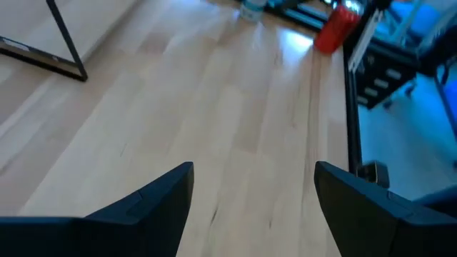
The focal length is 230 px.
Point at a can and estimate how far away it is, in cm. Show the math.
Position in the image: (341, 23)
Edge pixels: (328, 19), (349, 33)
Size in the image = sqrt((349 - 328)**2 + (33 - 19)**2) = 25 px
Physical size ~ 5.9 cm
Depth = focal length * physical size / size in the image = 230 * 5.9 / 25 = 54.3 cm
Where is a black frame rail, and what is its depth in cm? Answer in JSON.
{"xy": [68, 68], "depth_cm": 37.7}
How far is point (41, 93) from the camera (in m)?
0.367
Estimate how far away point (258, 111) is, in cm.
45.9
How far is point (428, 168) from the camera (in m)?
1.704
